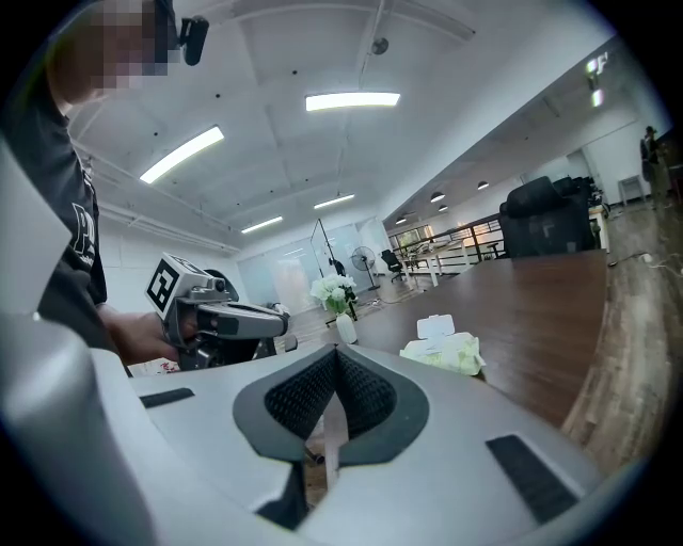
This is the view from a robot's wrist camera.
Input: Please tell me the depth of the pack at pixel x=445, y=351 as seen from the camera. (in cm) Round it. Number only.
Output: 28
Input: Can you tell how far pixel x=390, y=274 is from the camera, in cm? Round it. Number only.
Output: 515
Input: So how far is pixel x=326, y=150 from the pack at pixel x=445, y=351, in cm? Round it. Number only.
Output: 437
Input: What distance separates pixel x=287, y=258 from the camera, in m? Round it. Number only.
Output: 5.10
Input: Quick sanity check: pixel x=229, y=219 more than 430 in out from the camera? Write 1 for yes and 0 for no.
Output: 0
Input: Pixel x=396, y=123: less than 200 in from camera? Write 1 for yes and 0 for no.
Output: 1
